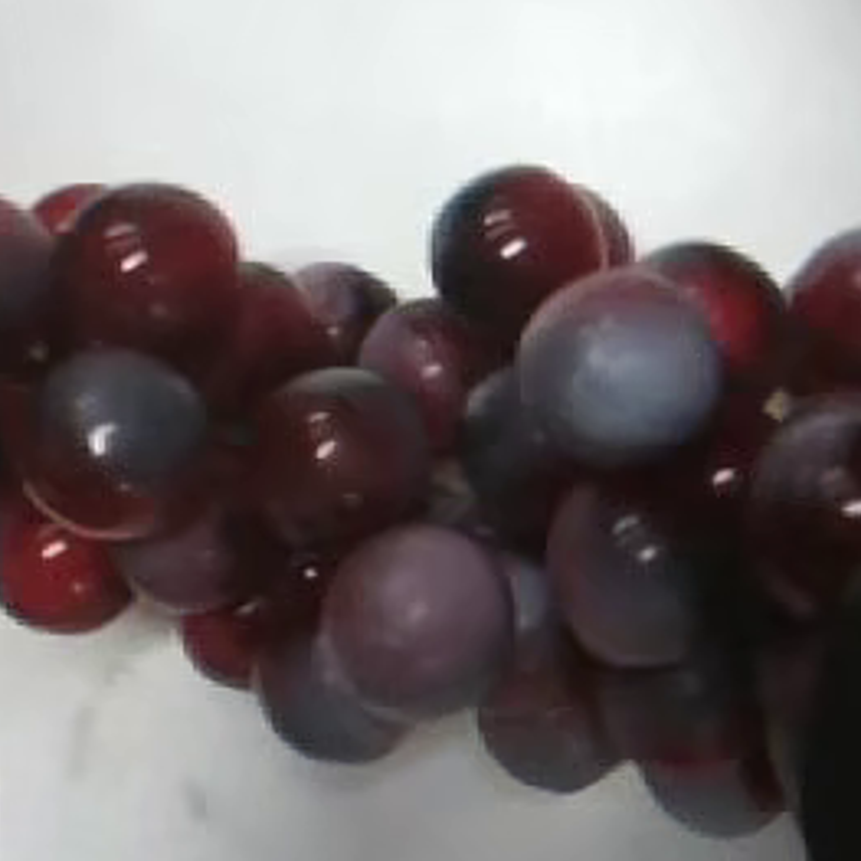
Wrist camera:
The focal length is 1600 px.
viewer distance to the grape at (617, 361): 5.1 inches
the grape at (617, 361)_width: 0.6 inches
